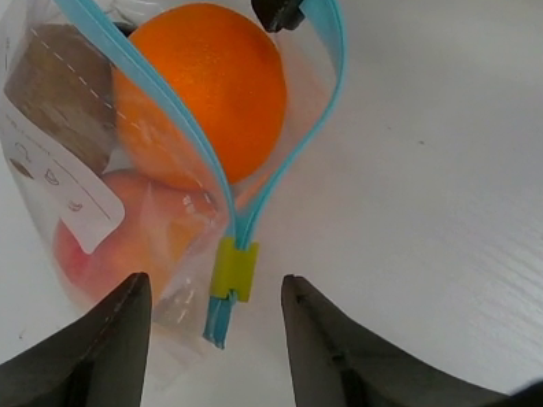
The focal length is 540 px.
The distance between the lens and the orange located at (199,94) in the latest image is 7.7 inches.
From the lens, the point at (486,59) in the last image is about 10.0 inches away.
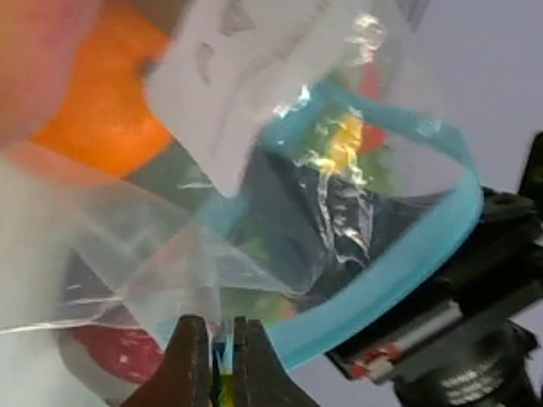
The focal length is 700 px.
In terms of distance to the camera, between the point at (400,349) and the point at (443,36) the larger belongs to the point at (443,36).
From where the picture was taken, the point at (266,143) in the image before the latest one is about 8.5 inches away.
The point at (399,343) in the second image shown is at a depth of 10.5 inches.
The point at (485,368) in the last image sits 11.4 inches from the camera.
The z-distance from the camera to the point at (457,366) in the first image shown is 8.9 inches.
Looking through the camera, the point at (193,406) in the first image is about 10.2 inches away.
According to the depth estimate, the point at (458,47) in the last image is 31.5 inches from the camera.
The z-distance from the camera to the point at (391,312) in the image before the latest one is 9.5 inches.
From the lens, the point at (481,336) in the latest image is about 10.9 inches away.
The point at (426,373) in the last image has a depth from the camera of 11.4 inches.
